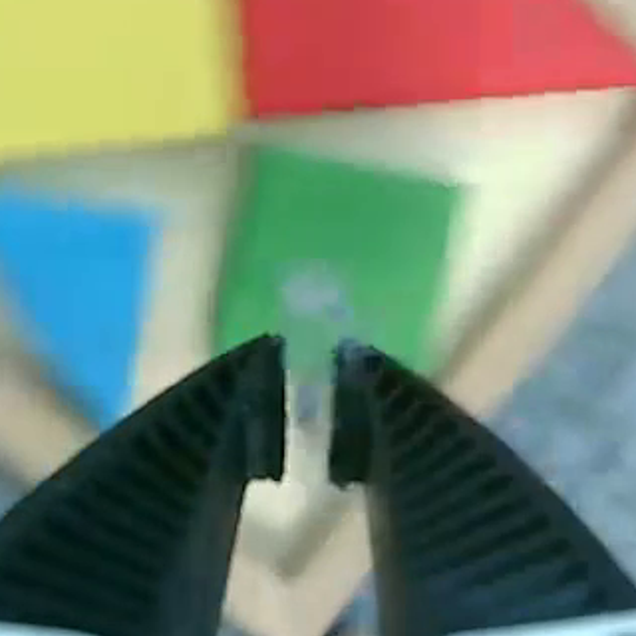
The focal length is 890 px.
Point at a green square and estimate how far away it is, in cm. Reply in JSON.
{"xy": [336, 243], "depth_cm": 14.5}
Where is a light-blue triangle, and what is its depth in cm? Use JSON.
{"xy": [68, 263], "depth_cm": 14.1}
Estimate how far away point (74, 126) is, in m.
0.134
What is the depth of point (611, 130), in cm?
15.3
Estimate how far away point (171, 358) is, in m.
0.145
